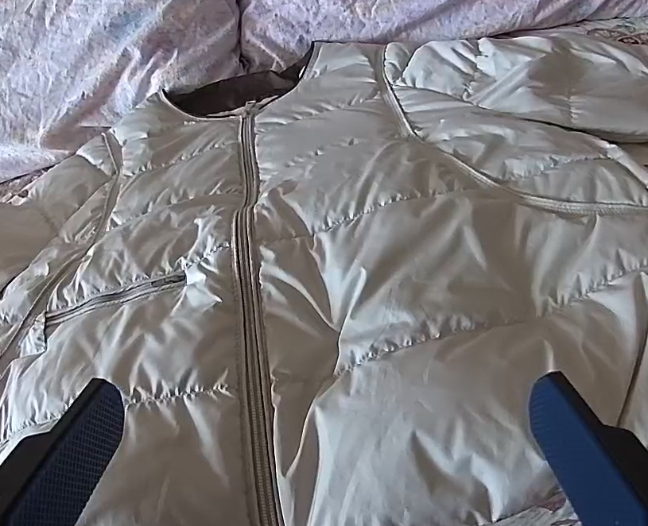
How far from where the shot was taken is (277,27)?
0.550 m

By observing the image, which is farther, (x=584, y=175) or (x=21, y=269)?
(x=21, y=269)

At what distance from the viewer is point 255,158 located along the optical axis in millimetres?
433

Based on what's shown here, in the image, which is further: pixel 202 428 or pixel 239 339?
pixel 239 339

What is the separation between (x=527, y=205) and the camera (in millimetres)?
277

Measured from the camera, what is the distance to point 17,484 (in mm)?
69

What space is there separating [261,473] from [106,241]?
0.228 m

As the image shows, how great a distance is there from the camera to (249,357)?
0.836 ft

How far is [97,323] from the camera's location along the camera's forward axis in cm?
29.2

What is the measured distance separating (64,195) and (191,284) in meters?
0.277

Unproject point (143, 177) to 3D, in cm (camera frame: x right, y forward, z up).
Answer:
(-17.6, 45.0, 8.2)

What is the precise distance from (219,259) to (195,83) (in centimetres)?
34.2

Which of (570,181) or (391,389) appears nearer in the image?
(391,389)

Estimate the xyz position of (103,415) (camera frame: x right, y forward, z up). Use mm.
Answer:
(-53, 105, -37)

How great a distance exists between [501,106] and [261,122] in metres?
0.237

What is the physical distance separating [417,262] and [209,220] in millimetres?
152

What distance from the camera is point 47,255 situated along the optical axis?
39.2 centimetres

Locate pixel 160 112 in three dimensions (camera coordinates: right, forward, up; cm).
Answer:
(-18.8, 52.0, 17.1)

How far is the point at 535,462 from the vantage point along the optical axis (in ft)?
0.557

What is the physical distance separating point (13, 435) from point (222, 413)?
15.3cm

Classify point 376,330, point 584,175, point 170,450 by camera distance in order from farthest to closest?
point 584,175 > point 376,330 > point 170,450

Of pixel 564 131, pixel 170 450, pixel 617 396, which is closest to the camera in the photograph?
pixel 617 396

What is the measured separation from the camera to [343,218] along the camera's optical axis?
1.006ft
